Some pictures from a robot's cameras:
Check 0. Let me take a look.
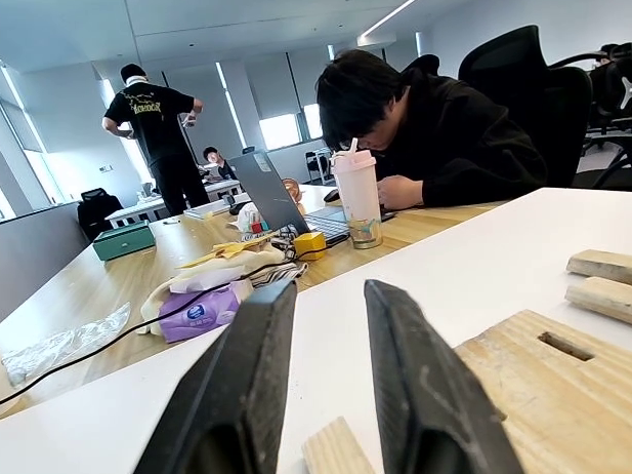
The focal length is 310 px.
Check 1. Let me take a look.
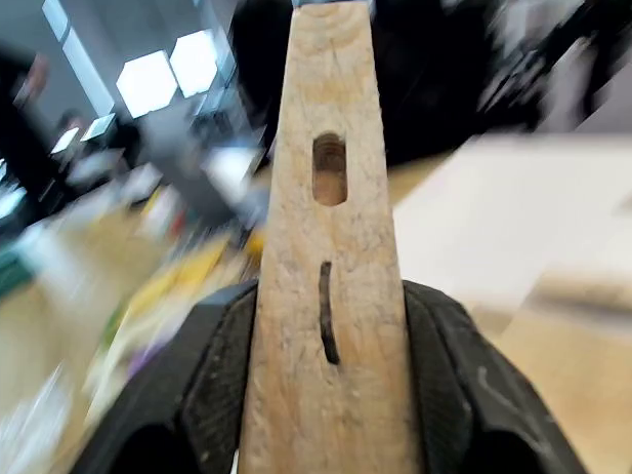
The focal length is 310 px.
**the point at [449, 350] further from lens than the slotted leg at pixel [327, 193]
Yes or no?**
No.

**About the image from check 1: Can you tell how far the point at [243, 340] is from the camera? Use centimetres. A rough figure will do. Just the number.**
8

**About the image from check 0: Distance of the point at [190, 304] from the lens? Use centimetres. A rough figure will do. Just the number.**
45

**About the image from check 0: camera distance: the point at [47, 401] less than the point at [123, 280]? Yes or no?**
Yes.

